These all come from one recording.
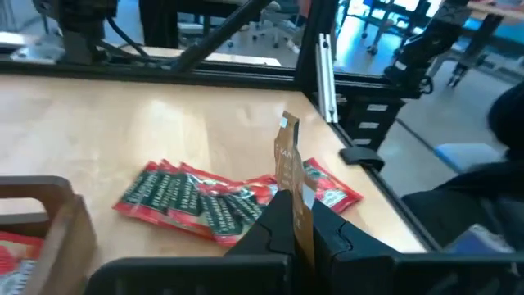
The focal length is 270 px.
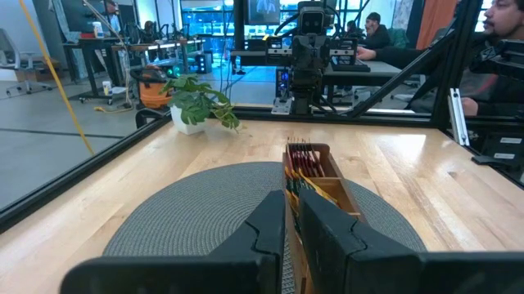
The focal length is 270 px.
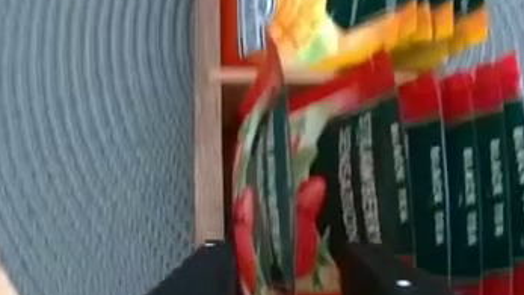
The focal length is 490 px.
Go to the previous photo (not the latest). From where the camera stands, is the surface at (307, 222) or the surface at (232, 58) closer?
The surface at (307, 222).
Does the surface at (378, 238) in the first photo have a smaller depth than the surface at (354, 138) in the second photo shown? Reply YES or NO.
YES.
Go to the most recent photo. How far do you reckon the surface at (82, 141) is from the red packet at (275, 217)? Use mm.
104 mm.
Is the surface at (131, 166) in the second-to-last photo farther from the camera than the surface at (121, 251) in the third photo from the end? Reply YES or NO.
YES.
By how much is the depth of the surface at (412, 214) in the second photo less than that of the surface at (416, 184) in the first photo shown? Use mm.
1256 mm.
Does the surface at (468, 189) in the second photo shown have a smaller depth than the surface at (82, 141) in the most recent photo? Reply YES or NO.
NO.
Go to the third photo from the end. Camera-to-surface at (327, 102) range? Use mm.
424 mm.
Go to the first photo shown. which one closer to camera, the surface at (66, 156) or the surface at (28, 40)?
The surface at (66, 156).
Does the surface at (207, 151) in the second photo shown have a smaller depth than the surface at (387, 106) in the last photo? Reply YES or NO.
NO.
